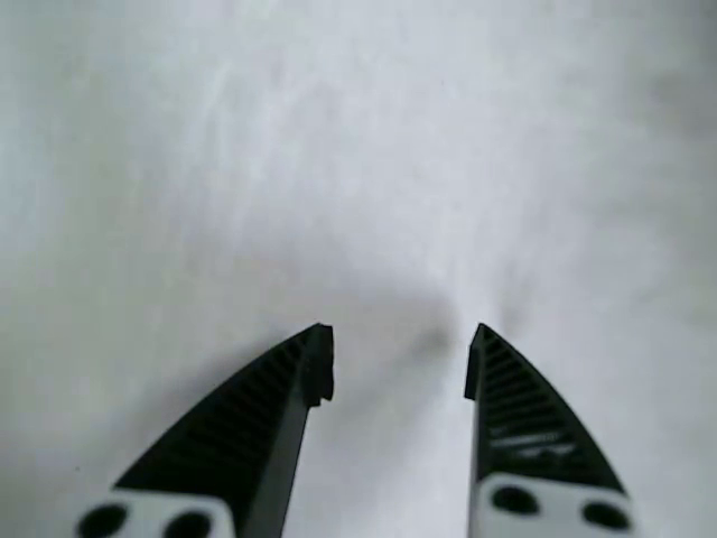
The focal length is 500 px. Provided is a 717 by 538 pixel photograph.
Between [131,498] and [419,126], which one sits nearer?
[131,498]

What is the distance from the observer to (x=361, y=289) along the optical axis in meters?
0.133

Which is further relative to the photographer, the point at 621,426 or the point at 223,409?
the point at 621,426

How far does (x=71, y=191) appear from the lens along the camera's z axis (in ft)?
0.449

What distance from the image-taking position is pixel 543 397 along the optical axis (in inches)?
3.90

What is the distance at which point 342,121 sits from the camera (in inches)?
5.31

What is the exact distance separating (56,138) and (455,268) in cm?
11.3

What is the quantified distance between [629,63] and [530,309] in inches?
2.73

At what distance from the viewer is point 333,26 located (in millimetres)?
136

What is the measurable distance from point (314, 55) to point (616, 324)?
106 mm

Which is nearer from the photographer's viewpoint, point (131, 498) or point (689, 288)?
point (131, 498)

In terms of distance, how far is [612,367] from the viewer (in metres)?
0.131

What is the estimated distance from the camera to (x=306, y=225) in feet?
0.441

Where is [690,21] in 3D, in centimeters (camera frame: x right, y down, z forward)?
(8.8, -6.5, 13.2)

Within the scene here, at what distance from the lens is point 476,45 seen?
134 mm

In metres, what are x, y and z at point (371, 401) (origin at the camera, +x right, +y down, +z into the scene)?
(0.004, 0.035, 0.132)

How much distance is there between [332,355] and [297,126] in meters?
0.061
